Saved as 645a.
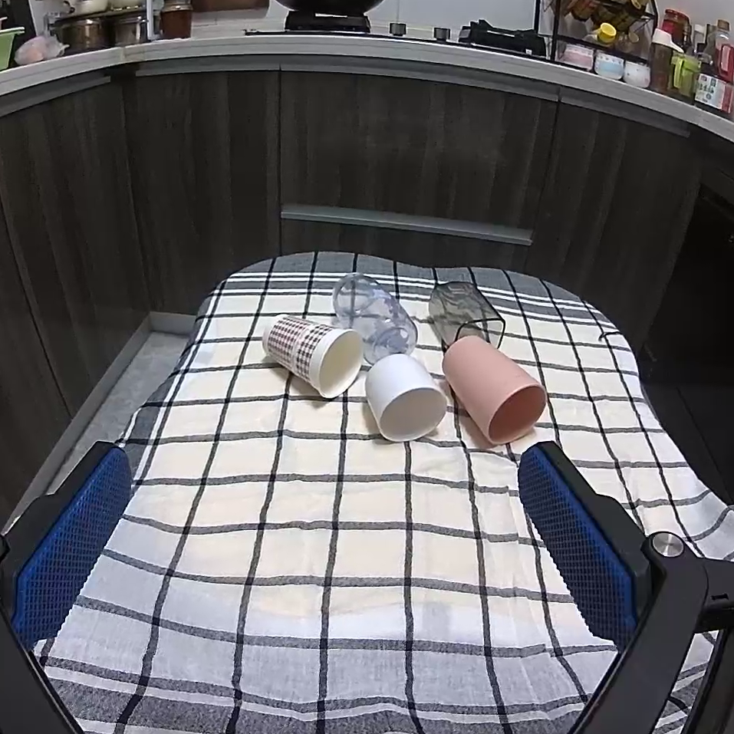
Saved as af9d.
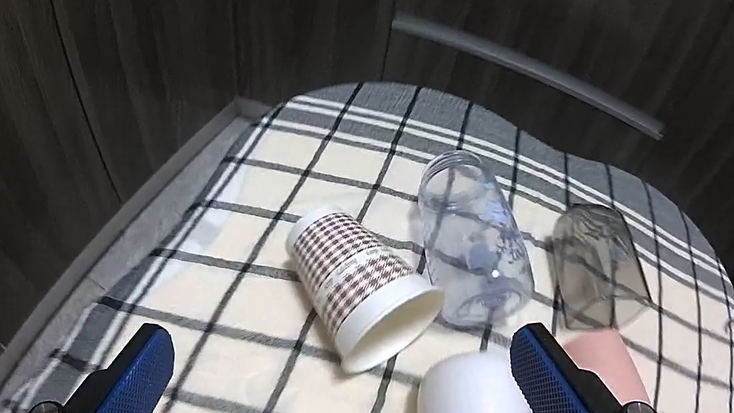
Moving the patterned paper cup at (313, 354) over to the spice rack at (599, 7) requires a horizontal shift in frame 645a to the right.
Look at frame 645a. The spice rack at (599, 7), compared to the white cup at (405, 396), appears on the right side in the image.
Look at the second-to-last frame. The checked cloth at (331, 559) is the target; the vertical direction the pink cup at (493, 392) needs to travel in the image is down.
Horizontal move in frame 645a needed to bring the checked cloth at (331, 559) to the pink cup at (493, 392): right.
